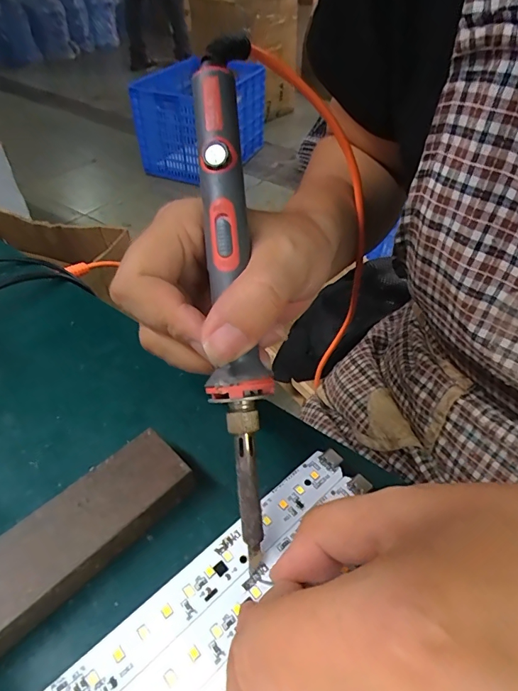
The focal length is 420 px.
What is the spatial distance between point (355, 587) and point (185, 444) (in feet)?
0.440

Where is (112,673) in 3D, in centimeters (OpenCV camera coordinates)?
(-5.1, 11.4, 14.6)

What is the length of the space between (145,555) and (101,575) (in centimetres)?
1.9

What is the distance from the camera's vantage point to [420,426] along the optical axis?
303 millimetres

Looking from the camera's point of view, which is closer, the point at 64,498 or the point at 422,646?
the point at 422,646

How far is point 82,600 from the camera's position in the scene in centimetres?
16.8

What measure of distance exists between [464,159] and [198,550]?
0.216m

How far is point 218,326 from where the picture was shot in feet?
0.496

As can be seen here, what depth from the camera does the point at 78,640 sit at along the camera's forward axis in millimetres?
160

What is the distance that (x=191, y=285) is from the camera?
0.190 m

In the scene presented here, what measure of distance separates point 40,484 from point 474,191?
251 millimetres

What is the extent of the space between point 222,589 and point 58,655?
0.064m

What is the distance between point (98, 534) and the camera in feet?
0.551

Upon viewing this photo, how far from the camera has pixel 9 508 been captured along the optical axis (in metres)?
0.194

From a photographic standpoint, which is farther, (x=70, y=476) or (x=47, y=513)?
(x=70, y=476)

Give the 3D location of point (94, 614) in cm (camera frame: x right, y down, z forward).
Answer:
(-6.4, 10.6, 16.5)

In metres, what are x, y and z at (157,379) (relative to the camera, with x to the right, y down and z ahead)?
(-0.058, 0.019, 0.244)

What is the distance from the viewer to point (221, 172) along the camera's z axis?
0.550ft

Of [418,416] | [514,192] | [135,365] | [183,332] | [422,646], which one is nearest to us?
[422,646]

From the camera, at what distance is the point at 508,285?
0.683 feet

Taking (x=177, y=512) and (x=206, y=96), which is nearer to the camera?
(x=206, y=96)

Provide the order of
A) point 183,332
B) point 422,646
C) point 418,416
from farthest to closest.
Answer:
point 418,416 → point 183,332 → point 422,646

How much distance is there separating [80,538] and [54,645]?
3.8 centimetres
